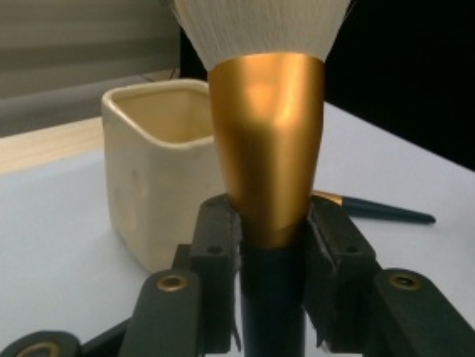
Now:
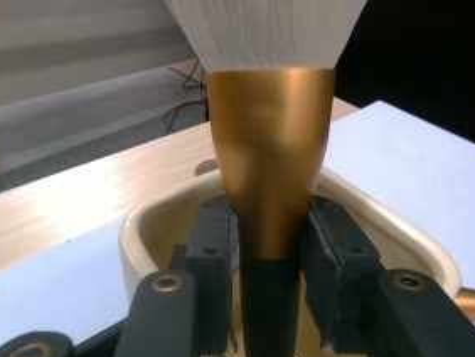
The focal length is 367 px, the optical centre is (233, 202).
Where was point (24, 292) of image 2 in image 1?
[32, 182]
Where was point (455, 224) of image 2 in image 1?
[337, 168]
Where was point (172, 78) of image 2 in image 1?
hidden
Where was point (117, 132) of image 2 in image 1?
hidden
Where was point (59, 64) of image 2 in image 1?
[42, 67]
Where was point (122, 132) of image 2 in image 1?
hidden
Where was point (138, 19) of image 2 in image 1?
[118, 30]
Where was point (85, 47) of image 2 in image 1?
[67, 53]
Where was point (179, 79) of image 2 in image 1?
hidden
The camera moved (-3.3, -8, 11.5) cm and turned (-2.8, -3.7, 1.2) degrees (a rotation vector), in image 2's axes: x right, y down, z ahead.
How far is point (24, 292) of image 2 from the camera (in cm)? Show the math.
Match in image 1: (32, 182)
Lens distortion: small
Without the rotation = (32, 182) rotated by (2.8, 3.7, -1.2) degrees = (61, 169)
Disparity in y = 169 − 292 = -123 px
Pixels from centre = 169 − 202 = -33 px
Depth = (focal length × move down − pixels from centre × move ahead) / disparity = (367 × (-8) − (-33) × 11.5) / (-123) = (-2936 − (-379.5)) / (-123) = -2556.5 / (-123) = 20.8 cm
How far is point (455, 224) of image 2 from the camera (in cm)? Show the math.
Match in image 1: (337, 168)
Lens distortion: small
Without the rotation = (337, 168) rotated by (2.8, 3.7, -1.2) degrees = (363, 146)
Disparity in x = 363 − 455 = -92 px
Pixels from centre = 363 − 233 = 130 px
Depth = (focal length × move right − pixels from centre × move ahead) / disparity = (367 × (-3.3) − 130 × 11.5) / (-92) = (-1211.1 − 1495) / (-92) = -2706.1 / (-92) = 29.4 cm
